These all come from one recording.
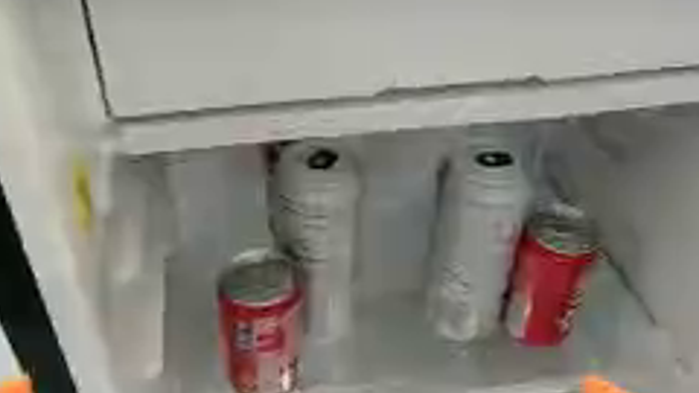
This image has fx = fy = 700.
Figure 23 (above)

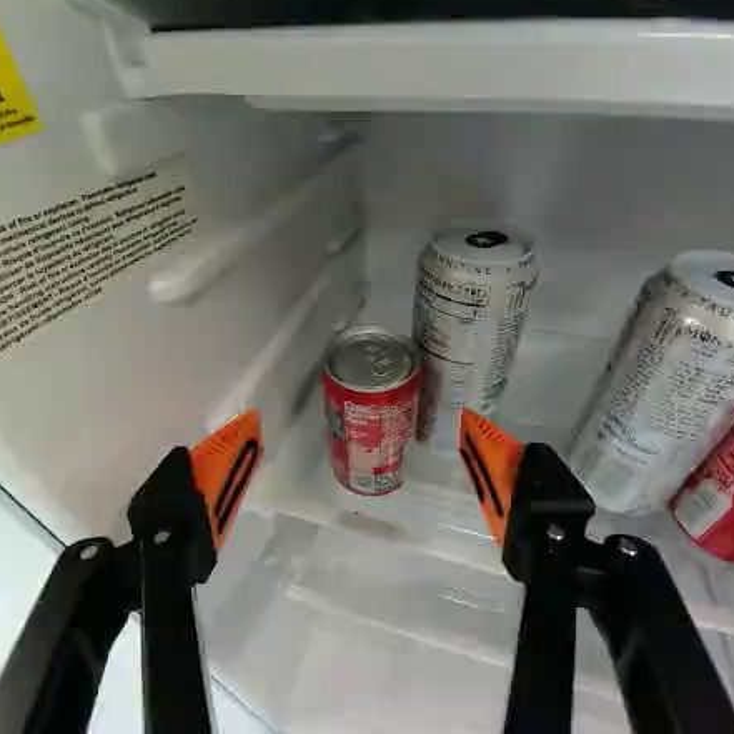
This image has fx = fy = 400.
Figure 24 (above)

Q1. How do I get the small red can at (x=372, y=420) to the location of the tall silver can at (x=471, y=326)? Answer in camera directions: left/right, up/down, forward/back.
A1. Right: 5.4 cm, up: 5.1 cm and back: 0.4 cm

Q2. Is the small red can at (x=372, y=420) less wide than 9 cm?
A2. Yes

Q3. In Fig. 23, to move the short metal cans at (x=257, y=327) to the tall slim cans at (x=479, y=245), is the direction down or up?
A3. Up

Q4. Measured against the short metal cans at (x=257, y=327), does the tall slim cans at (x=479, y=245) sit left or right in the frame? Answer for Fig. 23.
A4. Right

